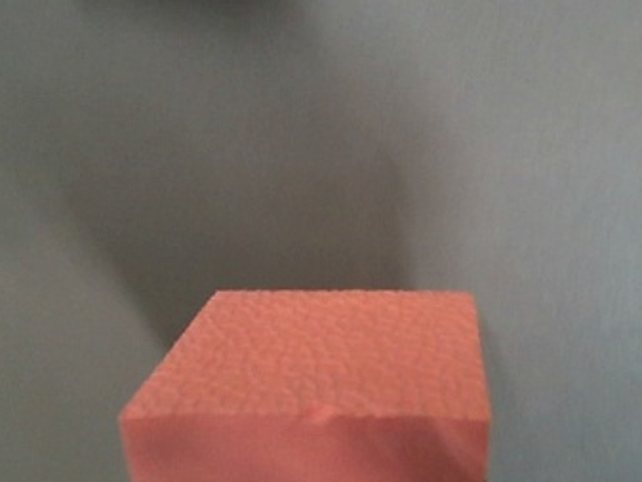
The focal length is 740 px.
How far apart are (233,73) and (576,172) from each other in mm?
92

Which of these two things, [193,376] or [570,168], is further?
[570,168]

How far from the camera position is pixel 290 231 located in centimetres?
20.3

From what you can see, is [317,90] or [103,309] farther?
[103,309]

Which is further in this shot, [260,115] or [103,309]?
[103,309]

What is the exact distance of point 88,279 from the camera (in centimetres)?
21.7

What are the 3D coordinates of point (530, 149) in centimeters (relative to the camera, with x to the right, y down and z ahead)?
(5.4, -2.3, 18.6)

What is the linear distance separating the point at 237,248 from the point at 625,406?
0.388ft

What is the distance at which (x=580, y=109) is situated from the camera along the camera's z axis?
0.596 ft

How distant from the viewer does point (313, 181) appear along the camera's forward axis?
0.650 ft

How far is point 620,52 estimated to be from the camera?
0.18 meters

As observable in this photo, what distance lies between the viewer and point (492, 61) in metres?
0.18

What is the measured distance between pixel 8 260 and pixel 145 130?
58 mm

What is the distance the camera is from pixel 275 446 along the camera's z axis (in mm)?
116

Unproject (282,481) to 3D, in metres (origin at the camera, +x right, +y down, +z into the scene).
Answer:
(-0.006, 0.038, 0.118)

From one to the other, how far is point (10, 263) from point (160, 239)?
0.153ft

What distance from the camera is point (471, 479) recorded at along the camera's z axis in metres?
0.11
